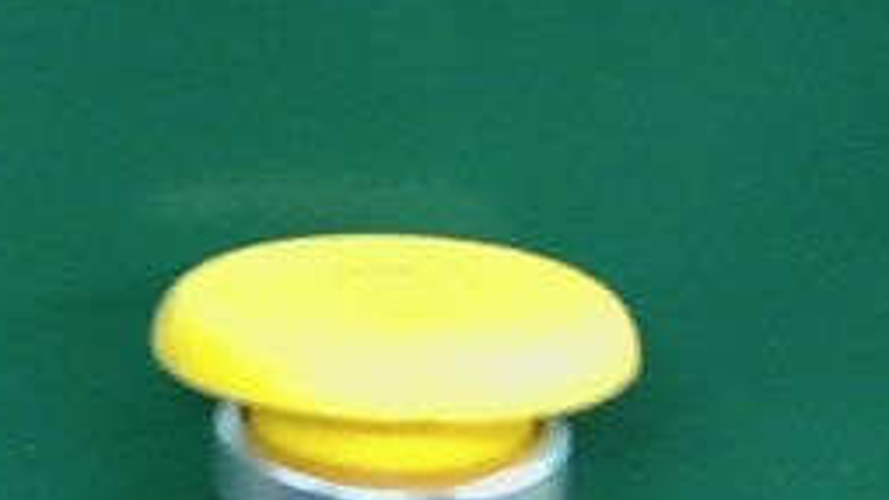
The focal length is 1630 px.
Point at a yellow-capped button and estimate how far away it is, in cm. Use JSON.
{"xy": [390, 361], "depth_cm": 12.4}
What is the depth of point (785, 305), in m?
0.152
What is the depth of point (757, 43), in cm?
14.7
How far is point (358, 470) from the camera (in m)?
0.124
